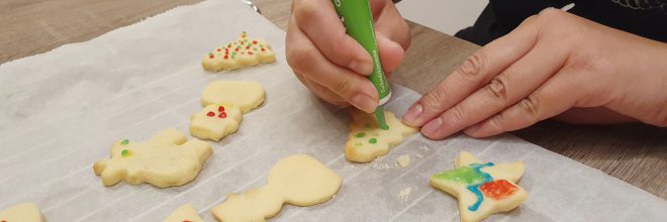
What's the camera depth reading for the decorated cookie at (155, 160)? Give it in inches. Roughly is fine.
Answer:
21 inches
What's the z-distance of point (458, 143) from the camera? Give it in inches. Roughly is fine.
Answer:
22 inches
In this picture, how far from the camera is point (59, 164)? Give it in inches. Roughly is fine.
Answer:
22 inches
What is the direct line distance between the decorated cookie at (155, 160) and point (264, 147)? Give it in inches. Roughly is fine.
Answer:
3 inches
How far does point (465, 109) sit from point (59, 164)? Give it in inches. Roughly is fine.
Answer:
11 inches
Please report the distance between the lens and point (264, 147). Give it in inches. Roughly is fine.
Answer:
22 inches
